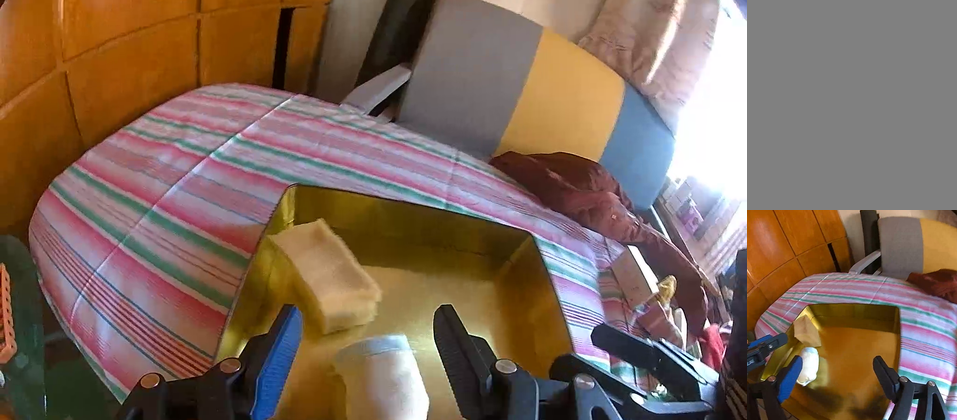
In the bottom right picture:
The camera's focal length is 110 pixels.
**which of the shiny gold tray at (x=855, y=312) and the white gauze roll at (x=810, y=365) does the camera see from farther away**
the shiny gold tray

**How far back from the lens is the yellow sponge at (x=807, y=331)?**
8.7 in

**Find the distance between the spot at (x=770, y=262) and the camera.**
21.2 in

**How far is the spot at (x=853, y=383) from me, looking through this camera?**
7.0 in

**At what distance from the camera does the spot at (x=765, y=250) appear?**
18.4 in

